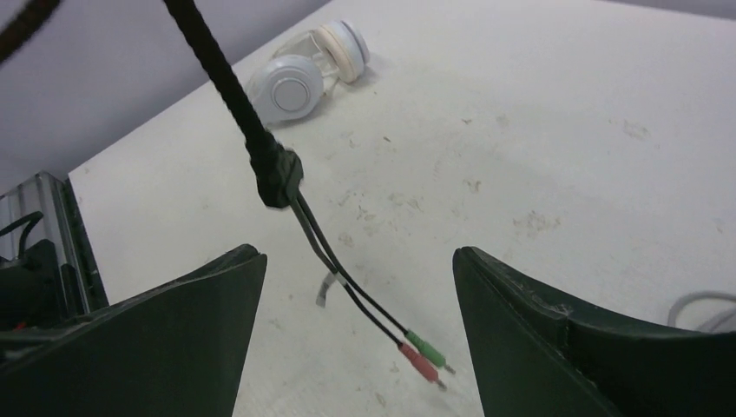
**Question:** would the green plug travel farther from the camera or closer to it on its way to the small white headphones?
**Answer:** farther

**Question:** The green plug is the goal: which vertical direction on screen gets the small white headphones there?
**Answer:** down

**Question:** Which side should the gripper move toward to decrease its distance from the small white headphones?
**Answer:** left

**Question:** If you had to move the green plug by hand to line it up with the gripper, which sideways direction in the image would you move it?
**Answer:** left

